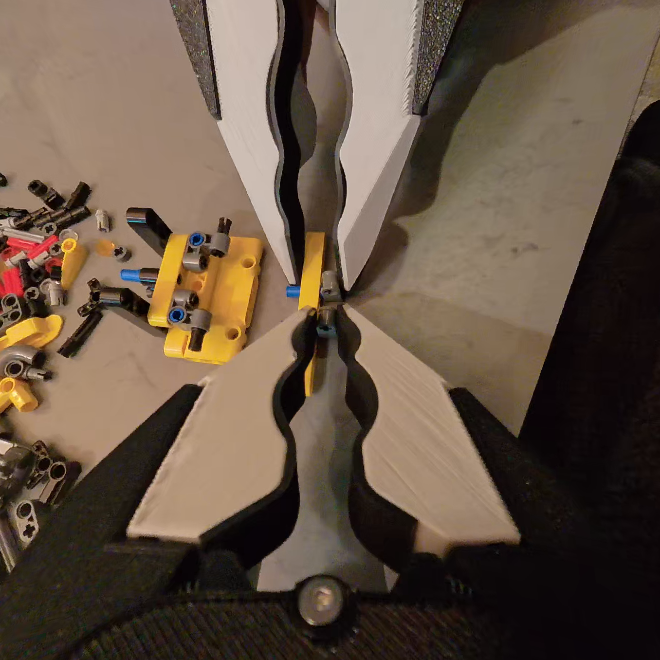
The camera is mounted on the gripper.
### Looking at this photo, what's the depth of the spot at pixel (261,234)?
0.183 m

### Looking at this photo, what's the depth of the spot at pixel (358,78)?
0.123 m

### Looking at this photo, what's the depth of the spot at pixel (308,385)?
0.152 m

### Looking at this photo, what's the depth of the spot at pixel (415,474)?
0.073 m

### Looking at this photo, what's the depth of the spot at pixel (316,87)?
0.209 m

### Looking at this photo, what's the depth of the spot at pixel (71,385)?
0.167 m

